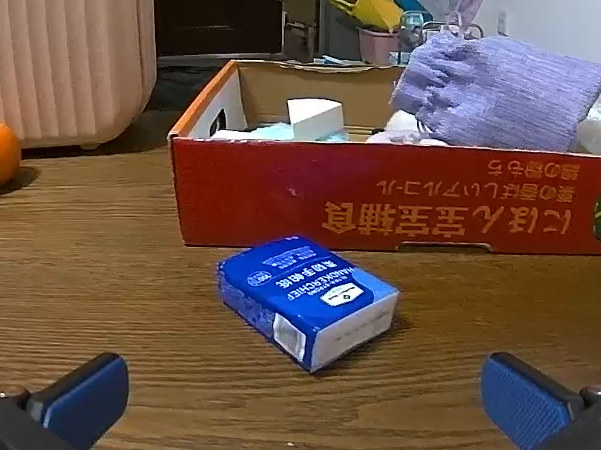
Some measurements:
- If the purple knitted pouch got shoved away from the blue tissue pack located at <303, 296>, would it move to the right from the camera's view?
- Yes
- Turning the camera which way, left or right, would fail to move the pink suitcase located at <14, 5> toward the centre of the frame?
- Right
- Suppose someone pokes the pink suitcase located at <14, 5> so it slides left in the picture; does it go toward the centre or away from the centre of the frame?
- Away from the centre
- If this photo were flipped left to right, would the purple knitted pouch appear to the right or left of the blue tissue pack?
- Left
